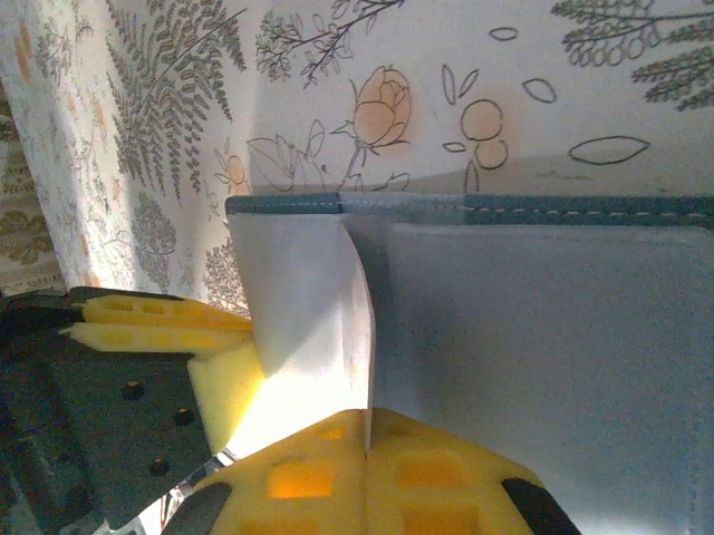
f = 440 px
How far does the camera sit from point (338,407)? 13.5 centimetres.
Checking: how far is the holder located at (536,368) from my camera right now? 8.4 centimetres.
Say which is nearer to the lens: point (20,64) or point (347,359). Point (347,359).
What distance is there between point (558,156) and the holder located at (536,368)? 4.0 centimetres.
